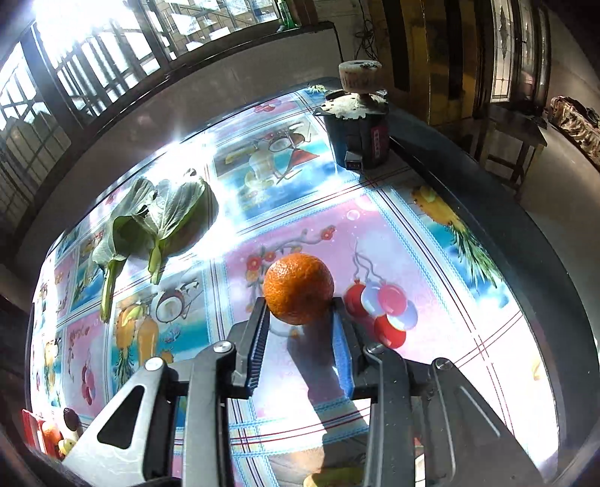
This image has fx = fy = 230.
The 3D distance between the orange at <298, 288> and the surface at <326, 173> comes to 13.3 cm.
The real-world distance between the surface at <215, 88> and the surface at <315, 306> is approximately 105.3 cm.
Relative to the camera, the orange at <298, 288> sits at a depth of 10.4 cm.
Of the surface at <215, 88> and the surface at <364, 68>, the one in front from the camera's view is the surface at <364, 68>.
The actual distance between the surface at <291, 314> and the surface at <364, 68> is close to 16.9 cm.
